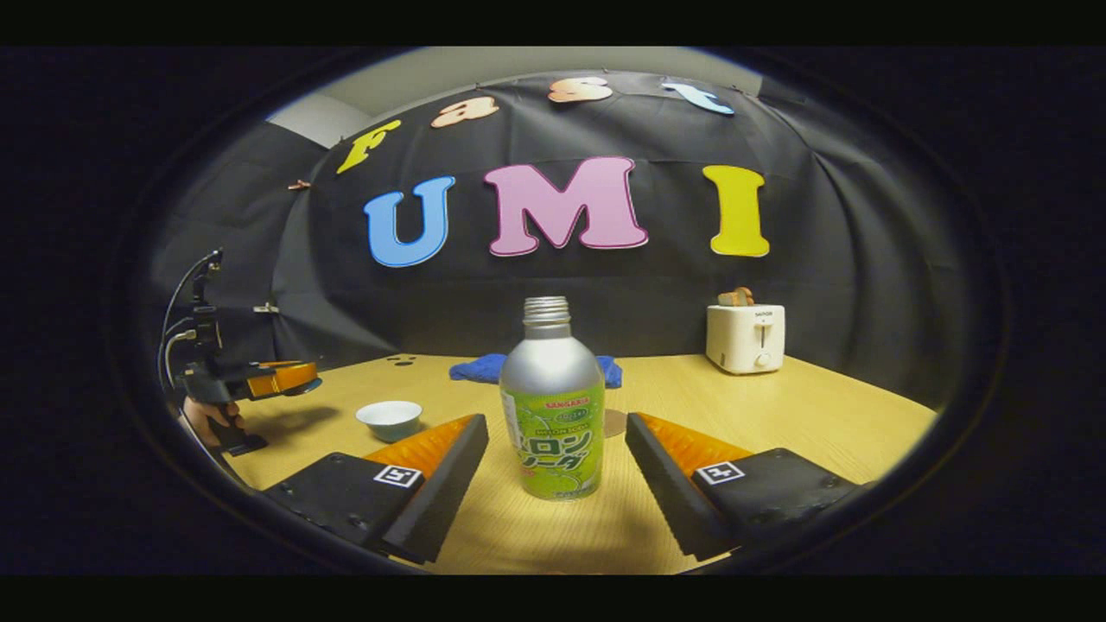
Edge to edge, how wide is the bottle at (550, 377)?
2.4 inches
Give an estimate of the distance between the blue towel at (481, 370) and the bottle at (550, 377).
17.4 inches
